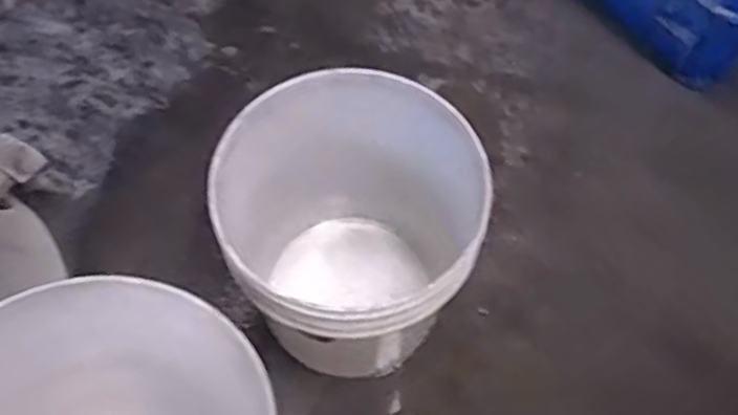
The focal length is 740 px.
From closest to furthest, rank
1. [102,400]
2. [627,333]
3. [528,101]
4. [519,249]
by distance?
[102,400], [627,333], [519,249], [528,101]

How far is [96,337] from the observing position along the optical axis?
0.80m

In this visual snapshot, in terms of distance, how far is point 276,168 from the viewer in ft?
3.38

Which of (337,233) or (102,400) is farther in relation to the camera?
(337,233)

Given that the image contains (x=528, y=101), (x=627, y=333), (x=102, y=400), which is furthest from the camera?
(x=528, y=101)

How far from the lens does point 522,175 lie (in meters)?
1.26

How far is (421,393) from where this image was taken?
1092mm

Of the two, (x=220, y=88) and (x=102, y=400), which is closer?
(x=102, y=400)

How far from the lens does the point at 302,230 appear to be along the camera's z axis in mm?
1190

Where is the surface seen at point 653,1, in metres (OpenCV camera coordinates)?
(0.502, -0.363, 1.303)

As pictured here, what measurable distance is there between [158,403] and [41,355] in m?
0.18

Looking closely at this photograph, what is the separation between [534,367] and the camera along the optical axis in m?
1.08

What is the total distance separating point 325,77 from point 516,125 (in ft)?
1.66

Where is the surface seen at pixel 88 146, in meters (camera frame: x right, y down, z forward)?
(-0.491, -0.107, 1.295)

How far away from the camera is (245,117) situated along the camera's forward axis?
912 millimetres

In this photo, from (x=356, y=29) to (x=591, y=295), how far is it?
0.66 meters

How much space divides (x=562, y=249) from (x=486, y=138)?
0.25m

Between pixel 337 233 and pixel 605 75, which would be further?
pixel 605 75

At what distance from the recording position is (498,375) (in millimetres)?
1093

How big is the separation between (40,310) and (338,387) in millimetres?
488

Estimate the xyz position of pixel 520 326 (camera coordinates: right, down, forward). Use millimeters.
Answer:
(230, 181, 1123)

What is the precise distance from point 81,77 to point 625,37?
1.10 meters

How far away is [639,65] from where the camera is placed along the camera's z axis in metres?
1.53
